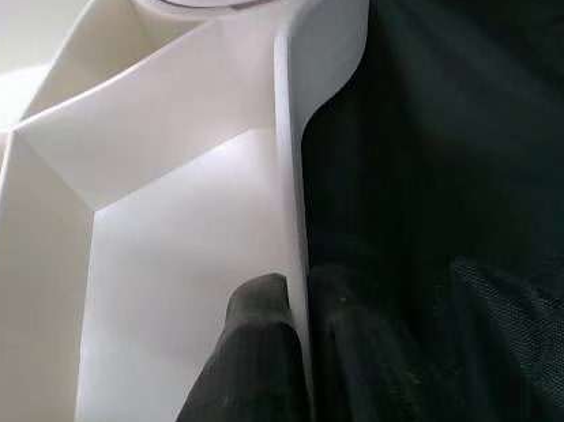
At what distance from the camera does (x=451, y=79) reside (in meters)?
0.136

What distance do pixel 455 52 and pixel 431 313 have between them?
6.8 centimetres

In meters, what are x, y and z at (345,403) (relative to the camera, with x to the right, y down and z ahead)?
(0.007, 0.022, 0.061)

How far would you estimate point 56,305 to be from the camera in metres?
0.122

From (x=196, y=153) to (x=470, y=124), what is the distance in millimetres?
67

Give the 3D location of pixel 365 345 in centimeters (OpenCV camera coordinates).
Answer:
(1.0, 1.6, 6.7)

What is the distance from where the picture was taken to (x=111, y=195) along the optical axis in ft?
0.473

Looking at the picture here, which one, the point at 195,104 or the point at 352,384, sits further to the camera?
the point at 195,104

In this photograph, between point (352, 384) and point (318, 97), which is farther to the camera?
point (318, 97)

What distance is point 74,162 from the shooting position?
13.3 cm

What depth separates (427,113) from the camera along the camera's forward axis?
0.433 ft

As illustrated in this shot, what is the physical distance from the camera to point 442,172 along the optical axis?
123mm

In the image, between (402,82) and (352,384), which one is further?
(402,82)

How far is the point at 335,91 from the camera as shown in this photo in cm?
13.6

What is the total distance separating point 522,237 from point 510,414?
0.114ft

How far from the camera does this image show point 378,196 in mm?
123

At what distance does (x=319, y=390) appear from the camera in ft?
0.221

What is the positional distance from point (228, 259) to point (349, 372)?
6.9cm

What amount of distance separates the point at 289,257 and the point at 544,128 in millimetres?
71

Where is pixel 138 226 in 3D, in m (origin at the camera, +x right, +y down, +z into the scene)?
(-0.037, 0.004, 0.140)

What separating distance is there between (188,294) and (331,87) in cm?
6.0
